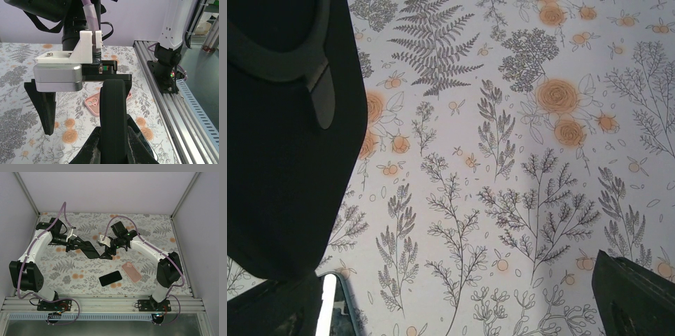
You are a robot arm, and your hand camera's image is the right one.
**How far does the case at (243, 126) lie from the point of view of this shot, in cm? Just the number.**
5.4

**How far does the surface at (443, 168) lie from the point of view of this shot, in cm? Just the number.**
28.2

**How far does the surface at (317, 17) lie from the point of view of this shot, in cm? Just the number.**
7.5

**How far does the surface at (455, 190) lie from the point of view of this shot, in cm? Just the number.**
27.3

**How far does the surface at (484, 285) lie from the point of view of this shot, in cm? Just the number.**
24.4

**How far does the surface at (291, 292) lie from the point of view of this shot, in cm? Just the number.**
8.0

